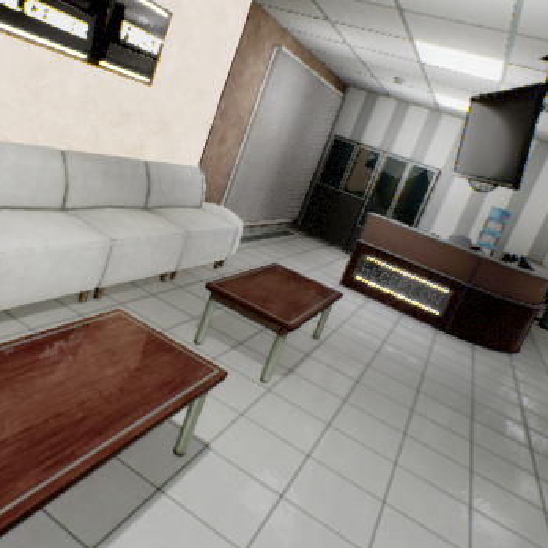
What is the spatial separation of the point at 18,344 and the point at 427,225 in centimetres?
946

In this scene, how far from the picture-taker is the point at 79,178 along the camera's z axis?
428 cm

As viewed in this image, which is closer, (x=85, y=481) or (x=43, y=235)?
(x=85, y=481)

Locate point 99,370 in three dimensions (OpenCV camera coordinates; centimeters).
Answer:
(-83, 45, 235)

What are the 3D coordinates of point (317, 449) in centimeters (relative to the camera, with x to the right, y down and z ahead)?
(26, 113, 349)

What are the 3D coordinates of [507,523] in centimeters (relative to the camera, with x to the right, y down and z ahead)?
(147, 157, 357)

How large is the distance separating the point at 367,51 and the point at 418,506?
5672 mm

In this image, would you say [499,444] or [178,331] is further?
[499,444]

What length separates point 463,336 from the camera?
7437 mm

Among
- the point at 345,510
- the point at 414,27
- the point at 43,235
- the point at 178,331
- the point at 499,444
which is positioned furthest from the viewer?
the point at 414,27

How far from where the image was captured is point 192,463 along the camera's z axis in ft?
9.40

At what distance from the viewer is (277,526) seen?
2694 mm

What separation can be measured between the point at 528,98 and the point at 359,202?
618 centimetres

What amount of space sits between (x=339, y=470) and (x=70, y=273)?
233 cm

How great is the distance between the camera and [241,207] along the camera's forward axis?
8111 millimetres

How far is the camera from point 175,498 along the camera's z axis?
2.58 metres

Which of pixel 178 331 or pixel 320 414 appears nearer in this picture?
pixel 320 414

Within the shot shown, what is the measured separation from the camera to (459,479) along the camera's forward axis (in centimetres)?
385

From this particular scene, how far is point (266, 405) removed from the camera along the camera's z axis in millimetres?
3755

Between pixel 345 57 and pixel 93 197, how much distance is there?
5037 mm

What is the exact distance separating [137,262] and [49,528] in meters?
2.65

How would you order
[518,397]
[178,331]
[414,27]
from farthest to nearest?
[518,397], [414,27], [178,331]

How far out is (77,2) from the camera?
366cm
